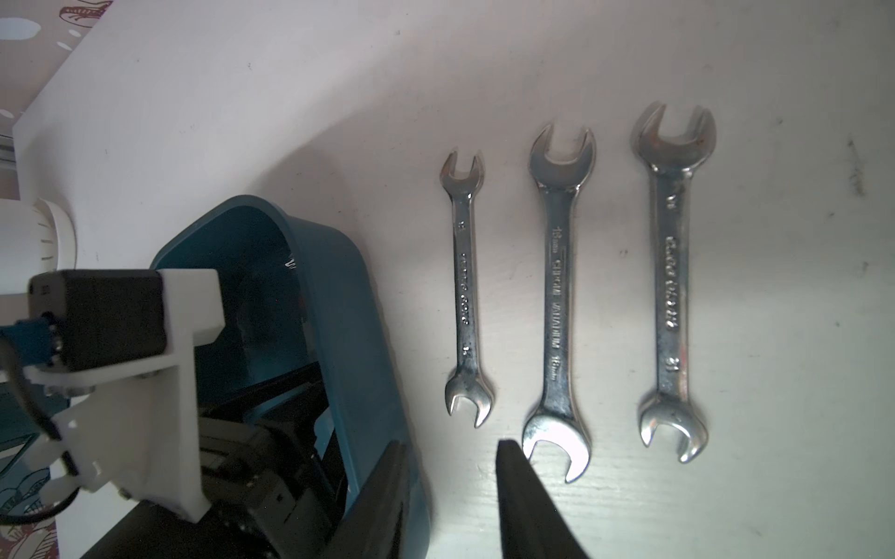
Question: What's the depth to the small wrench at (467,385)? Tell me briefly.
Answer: Close to 18.6 cm.

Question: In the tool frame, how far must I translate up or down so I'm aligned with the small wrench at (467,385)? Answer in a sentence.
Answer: You'd move 4.8 cm down.

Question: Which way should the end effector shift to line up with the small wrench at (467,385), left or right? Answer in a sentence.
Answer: For the small wrench at (467,385), it's right.

